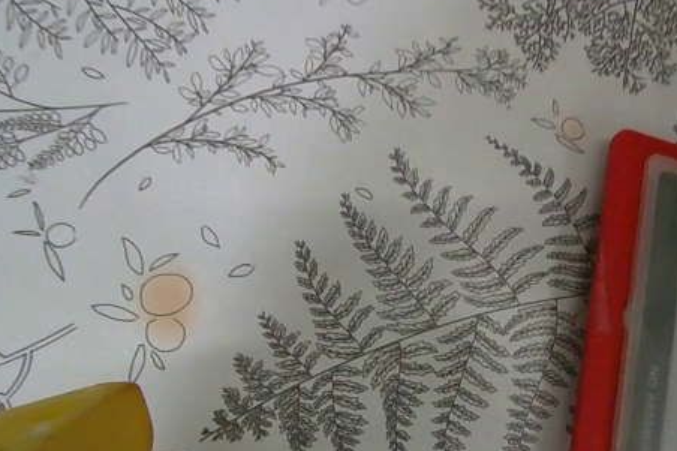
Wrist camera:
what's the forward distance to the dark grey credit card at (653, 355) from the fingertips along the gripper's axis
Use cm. 5.4
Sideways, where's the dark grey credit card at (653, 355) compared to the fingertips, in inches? right by 2.4
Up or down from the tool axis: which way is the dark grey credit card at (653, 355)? down
